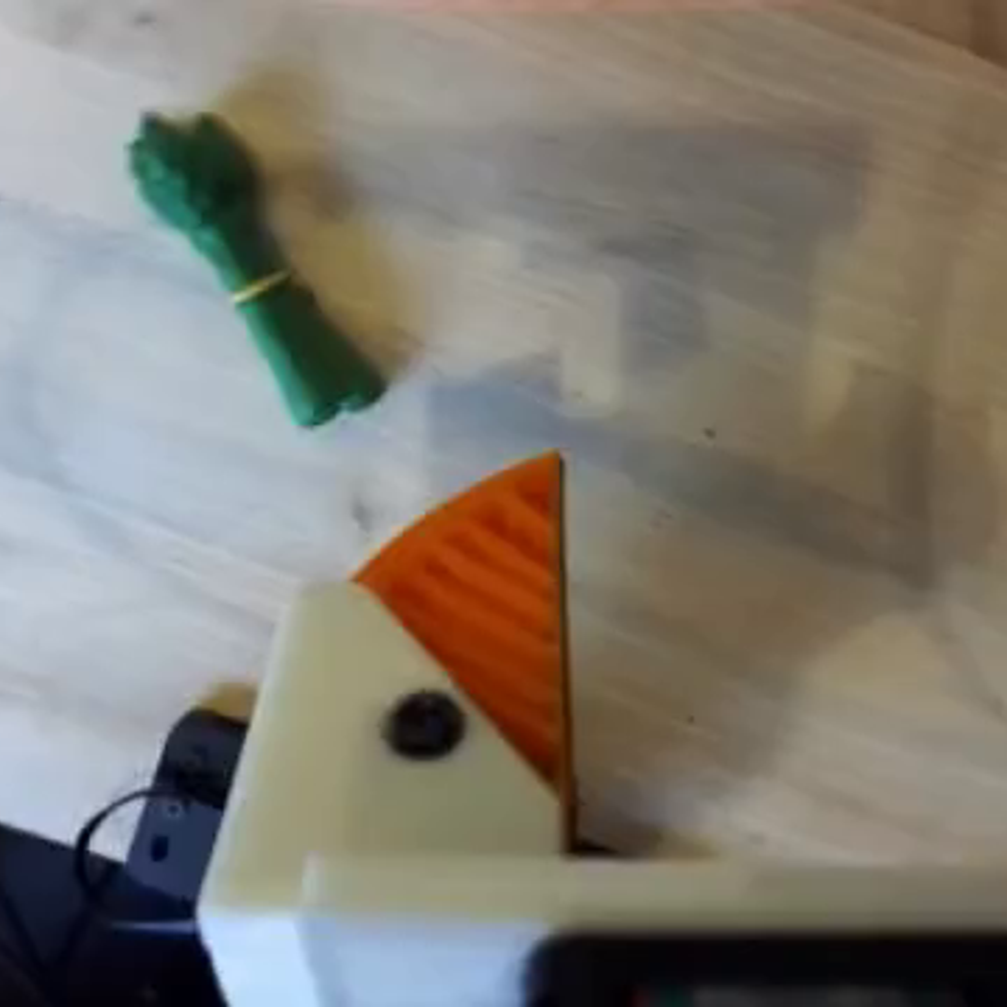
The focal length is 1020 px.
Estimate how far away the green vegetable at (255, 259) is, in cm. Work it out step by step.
Real span ≈ 10.6 cm
Edges: (155, 111), (357, 411)
Span in pixels = √((357 - 155)² + (411 - 111)²) = 362 px
Distance = focal length × real span / span in pixels = 1020 × 10.6 / 362 = 29.9 cm
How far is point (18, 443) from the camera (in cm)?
33.4
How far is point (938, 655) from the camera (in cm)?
34.9
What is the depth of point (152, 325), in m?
0.328
